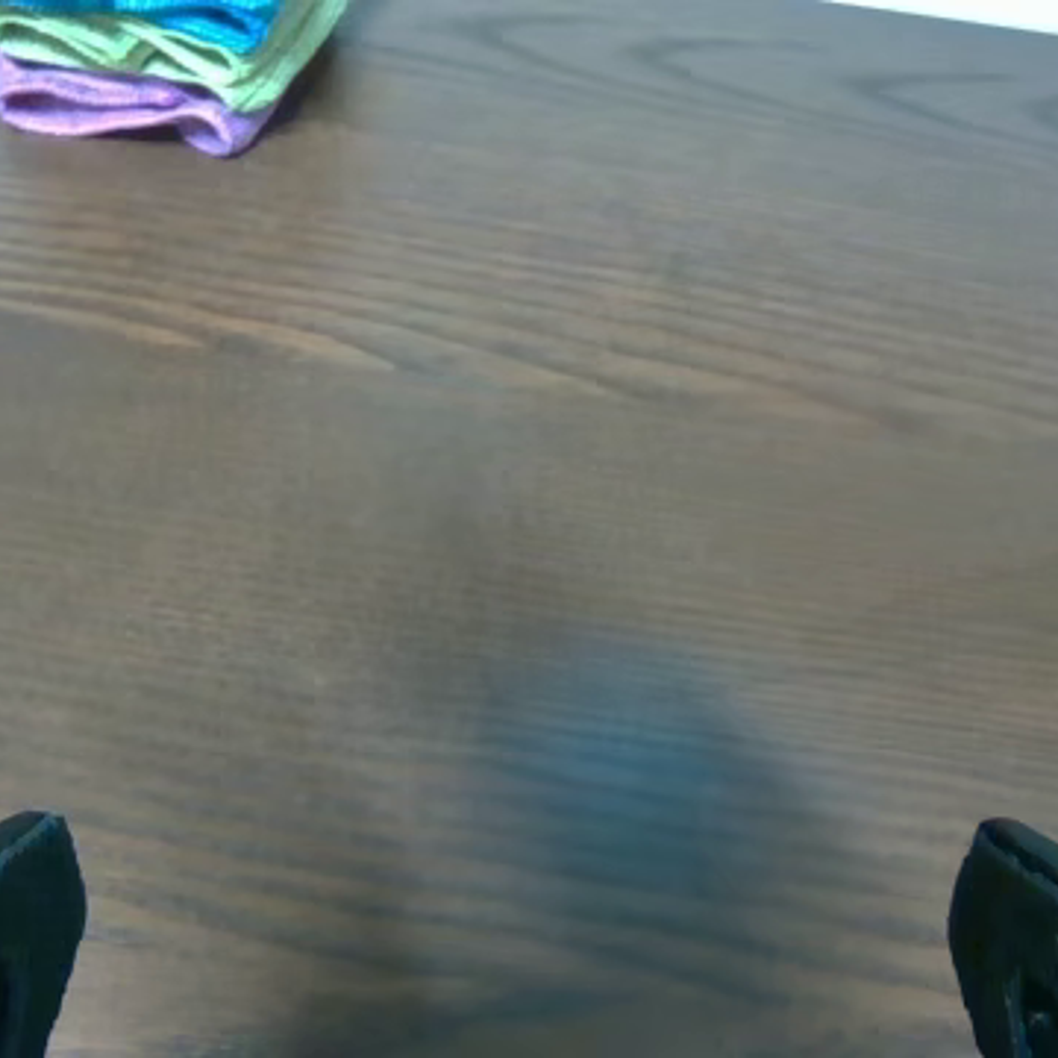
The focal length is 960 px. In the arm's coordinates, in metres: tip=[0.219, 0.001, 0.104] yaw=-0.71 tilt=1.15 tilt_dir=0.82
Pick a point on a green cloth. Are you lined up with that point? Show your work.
Green cloth: at (86, 42)
Going straight down, the gripper lands: below the image
Gap right in the image ≈ -0.147 m
Gap up in the image ≈ 0.317 m
Image right, in the arm's axes = (cos(yaw), sin(yaw)) = (cos(-0.71), sin(-0.71)) = (0.758, -0.652)
Image up, in the arm's axes = (-sin(yaw), cos(yaw)) = (0.652, 0.758)
Move = gap right × image right + gap up × image up = -0.147 × (0.758, -0.652) + 0.317 × (0.652, 0.758) = (0.095, 0.336) m
Goal = tip + move = (0.219, 0.001) + (0.095, 0.336) = (0.314, 0.337) m
Distance to move = √(0.095² + 0.336²) = 0.349 m
Lined up (within 0.02 m)? 0.349 ≥ 0.02, so no
